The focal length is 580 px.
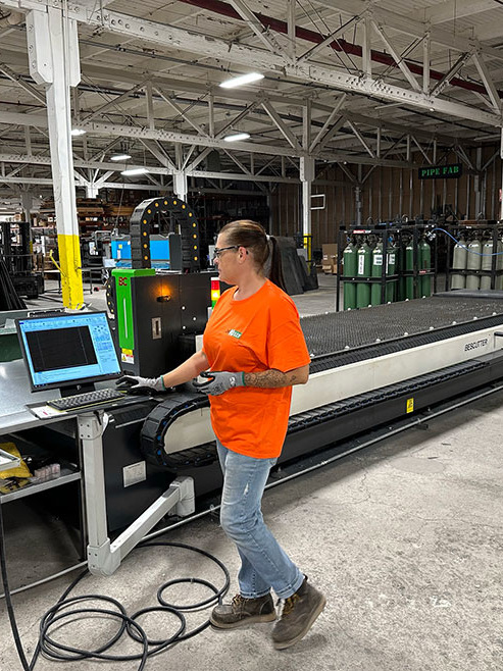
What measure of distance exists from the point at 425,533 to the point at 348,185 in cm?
2054

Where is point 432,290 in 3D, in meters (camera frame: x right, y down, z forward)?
(3.76, -0.95, 12.16)

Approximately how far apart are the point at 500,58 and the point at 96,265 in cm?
1130

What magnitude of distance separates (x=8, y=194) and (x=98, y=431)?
86.7ft

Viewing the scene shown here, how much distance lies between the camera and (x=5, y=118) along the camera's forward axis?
36.9 ft

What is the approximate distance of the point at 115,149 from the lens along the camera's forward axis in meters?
21.8

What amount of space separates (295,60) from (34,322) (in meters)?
6.68

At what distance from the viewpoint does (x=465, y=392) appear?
5625mm

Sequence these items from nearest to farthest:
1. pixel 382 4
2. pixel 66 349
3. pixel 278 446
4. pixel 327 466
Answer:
1. pixel 278 446
2. pixel 66 349
3. pixel 327 466
4. pixel 382 4

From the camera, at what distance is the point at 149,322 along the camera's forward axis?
3.17 metres

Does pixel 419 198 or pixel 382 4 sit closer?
pixel 382 4

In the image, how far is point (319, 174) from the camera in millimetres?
21844

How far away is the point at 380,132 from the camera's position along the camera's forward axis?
16.0 meters

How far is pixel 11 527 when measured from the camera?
320 centimetres

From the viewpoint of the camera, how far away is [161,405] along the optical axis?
9.35 ft

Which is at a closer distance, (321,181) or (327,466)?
(327,466)

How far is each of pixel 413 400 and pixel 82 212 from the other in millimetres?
16694

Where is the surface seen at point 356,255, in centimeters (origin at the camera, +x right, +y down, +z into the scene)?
(176, -134, 976)

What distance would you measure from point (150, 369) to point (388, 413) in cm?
193

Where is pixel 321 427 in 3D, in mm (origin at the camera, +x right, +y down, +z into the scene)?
(454, 595, 3766)

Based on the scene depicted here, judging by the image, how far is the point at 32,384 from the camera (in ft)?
8.22

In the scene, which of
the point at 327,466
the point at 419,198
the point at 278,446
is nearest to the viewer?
the point at 278,446

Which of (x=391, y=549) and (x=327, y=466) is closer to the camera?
(x=391, y=549)
